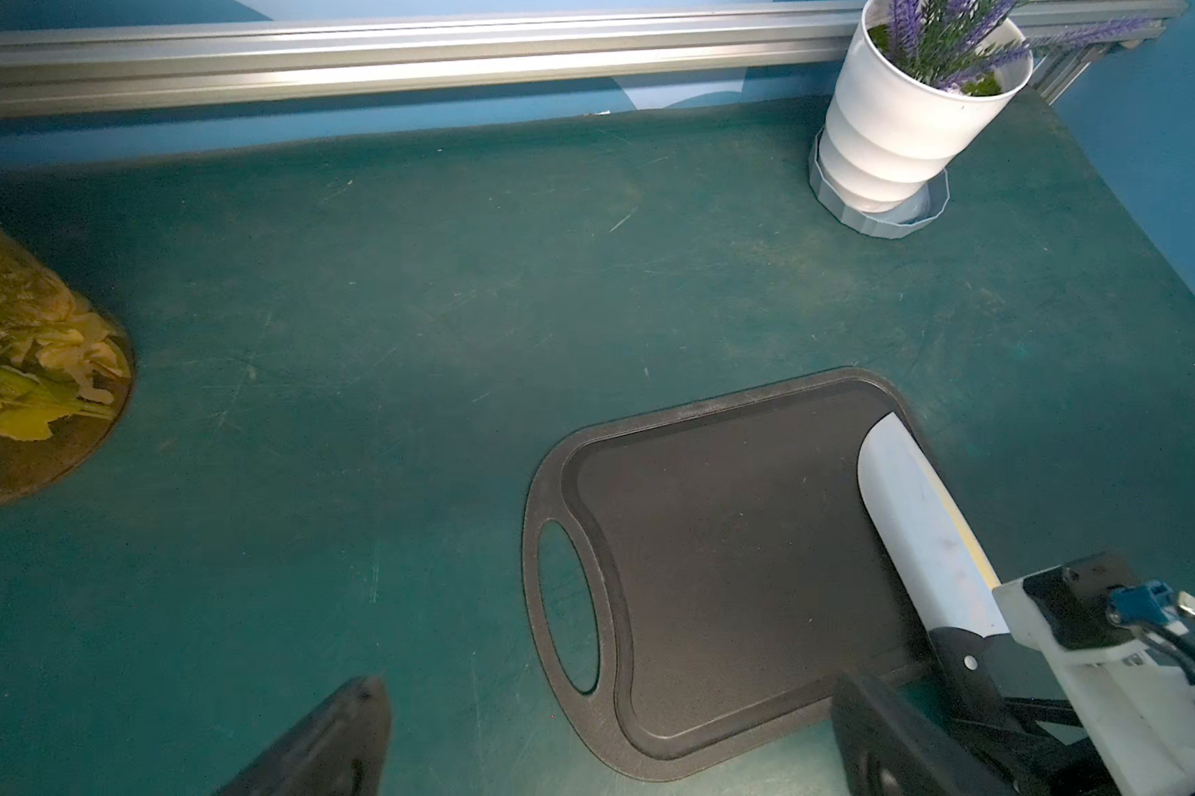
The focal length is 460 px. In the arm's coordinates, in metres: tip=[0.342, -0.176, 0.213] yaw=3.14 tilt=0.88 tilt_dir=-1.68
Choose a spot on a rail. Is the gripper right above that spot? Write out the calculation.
Rail: at (390, 51)
Spot straight below the gripper: (569, 637)
Error right in the picture ≈ -0.143 m
Error up in the picture ≈ 0.361 m
Picture right, in the arm's axes = (cos(yaw), sin(yaw)) = (cos(3.14), sin(3.14)) = (-1.000, 0.002)
Picture up, in the arm's axes = (-sin(yaw), cos(yaw)) = (-0.002, -1.000)
Move = error right × picture right + error up × picture up = -0.143 × (-1.000, 0.002) + 0.361 × (-0.002, -1.000) = (0.142, -0.361) m
Goal = tip + move = (0.342, -0.176) + (0.142, -0.361) = (0.484, -0.537) m
Distance to move = √(0.142² + (-0.361)²) = 0.388 m
Lined up (within 0.02 m)? 0.388 ≥ 0.02, so no
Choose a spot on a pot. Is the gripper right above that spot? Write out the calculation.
Pot: at (898, 128)
Spot straight below the gripper: (569, 637)
Error right in the picture ≈ 0.228 m
Error up in the picture ≈ 0.319 m
Picture right, in the arm's axes = (cos(yaw), sin(yaw)) = (cos(3.14), sin(3.14)) = (-1.000, 0.002)
Picture up, in the arm's axes = (-sin(yaw), cos(yaw)) = (-0.002, -1.000)
Move = error right × picture right + error up × picture up = 0.228 × (-1.000, 0.002) + 0.319 × (-0.002, -1.000) = (-0.229, -0.319) m
Goal = tip + move = (0.342, -0.176) + (-0.229, -0.319) = (0.113, -0.495) m
Distance to move = √((-0.229)² + (-0.319)²) = 0.393 m
Lined up (within 0.02 m)? 0.393 ≥ 0.02, so no
